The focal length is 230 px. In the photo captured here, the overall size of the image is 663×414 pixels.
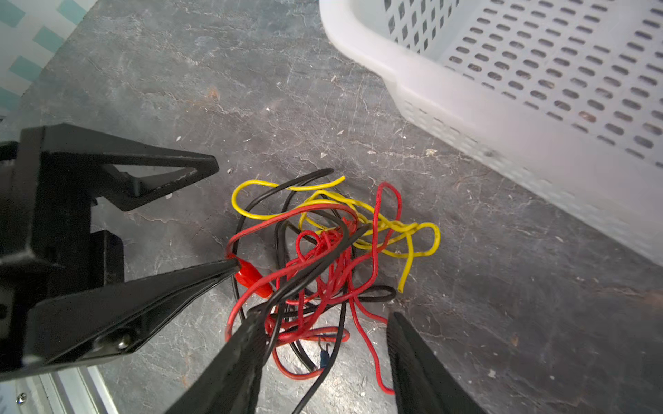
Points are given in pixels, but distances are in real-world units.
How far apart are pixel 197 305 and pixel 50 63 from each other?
439 millimetres

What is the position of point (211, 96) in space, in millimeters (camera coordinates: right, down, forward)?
(-125, -104, 254)

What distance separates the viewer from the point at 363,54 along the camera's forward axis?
3.78 inches

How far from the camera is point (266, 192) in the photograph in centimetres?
21.3

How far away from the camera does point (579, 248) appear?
14.9 centimetres

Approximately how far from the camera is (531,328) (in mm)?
146

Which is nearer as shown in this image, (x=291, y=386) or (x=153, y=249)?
(x=291, y=386)

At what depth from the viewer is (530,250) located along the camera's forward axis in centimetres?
15.5

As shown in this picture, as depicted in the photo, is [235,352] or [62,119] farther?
[62,119]

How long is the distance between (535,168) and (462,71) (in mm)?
143

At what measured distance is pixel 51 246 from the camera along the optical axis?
0.114 m

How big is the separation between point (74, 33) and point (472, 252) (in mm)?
588

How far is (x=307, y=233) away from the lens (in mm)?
180

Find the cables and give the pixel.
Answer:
[323,247]

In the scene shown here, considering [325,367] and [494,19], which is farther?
[494,19]

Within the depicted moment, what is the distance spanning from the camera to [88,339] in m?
0.098

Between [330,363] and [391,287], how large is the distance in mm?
65

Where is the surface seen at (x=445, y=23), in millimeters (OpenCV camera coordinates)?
(96, -130, 186)
